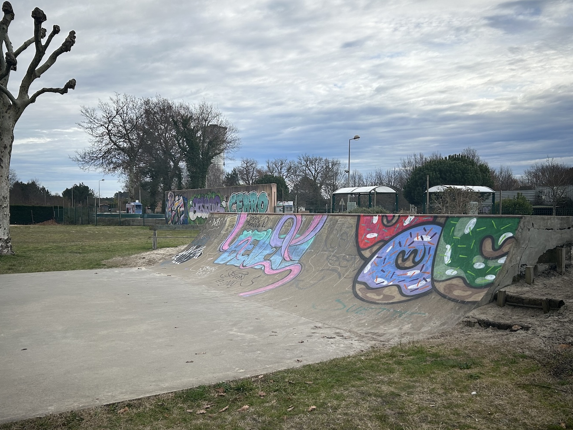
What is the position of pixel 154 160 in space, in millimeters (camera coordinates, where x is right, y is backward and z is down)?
(-12492, -43862, -5163)

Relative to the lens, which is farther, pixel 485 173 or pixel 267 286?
pixel 485 173

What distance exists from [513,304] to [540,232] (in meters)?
1.58

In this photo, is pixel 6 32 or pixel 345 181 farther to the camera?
pixel 345 181

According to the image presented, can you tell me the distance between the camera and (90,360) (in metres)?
5.09

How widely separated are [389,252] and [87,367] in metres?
5.67

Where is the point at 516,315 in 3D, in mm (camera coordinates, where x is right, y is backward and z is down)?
(2991, -6032, 1313)

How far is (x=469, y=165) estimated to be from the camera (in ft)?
142

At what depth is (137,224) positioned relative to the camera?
41697 mm

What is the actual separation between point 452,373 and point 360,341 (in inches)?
63.8

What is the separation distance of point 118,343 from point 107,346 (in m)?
0.17

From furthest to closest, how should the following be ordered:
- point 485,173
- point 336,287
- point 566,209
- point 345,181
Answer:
point 345,181 → point 485,173 → point 566,209 → point 336,287

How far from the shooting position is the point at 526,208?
25.8m

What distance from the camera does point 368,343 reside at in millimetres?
5894

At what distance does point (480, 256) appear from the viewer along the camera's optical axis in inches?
283

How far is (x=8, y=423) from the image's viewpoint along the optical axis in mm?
3504

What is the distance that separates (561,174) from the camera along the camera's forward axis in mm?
46353

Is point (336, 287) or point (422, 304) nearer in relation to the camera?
point (422, 304)

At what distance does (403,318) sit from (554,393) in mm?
2875

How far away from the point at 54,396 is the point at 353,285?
5478 millimetres

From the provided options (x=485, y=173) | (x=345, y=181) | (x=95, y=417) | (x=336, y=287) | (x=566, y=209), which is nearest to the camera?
(x=95, y=417)

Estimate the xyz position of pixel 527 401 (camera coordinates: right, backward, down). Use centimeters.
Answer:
(198, -380, 154)

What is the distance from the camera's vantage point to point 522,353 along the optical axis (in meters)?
4.91
